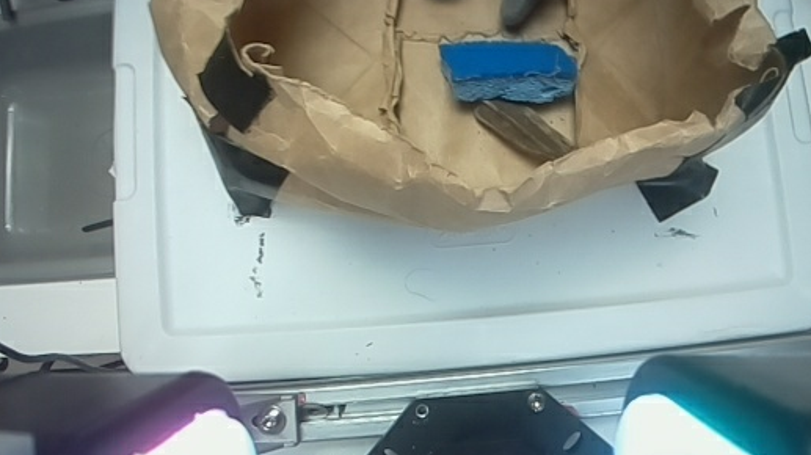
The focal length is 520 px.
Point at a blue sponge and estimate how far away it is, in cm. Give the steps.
Pixel: (520, 72)
Edges: (442, 70), (575, 73)
Size in pixels = √((575 − 442)² + (73 − 70)²) = 133 px
Actual size ≈ 7.1 cm
Depth = focal length × actual size ÷ size in pixels = 520 × 7.1 ÷ 133 = 27.8 cm
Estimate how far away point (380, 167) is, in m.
0.167
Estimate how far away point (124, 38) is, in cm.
30.7
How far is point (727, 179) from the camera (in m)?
0.289
